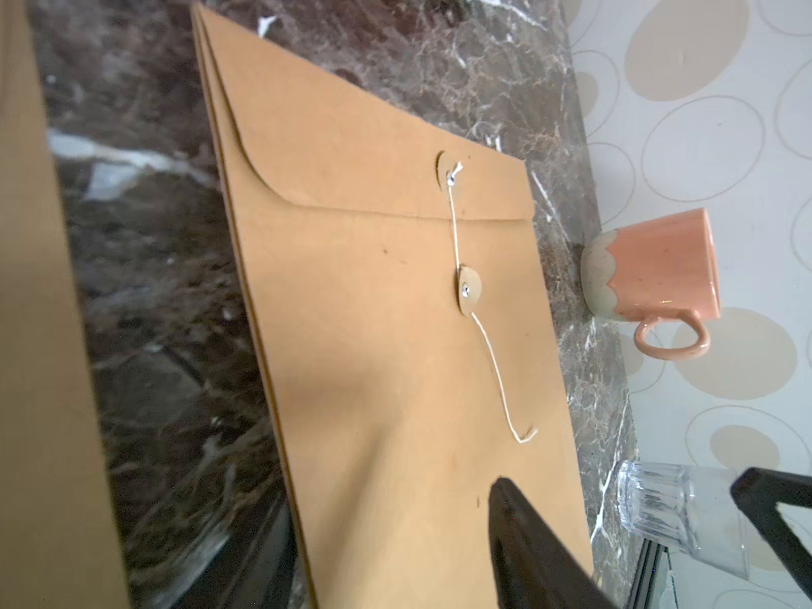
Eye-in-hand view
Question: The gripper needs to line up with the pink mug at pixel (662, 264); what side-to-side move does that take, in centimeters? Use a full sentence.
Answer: The TCP must translate sideways to align with the pink mug at pixel (662, 264), by 22.8 cm right.

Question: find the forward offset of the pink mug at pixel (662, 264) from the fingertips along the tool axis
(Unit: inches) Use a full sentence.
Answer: Along where the gripper points, the separation between its tips and the pink mug at pixel (662, 264) is 8.1 in.

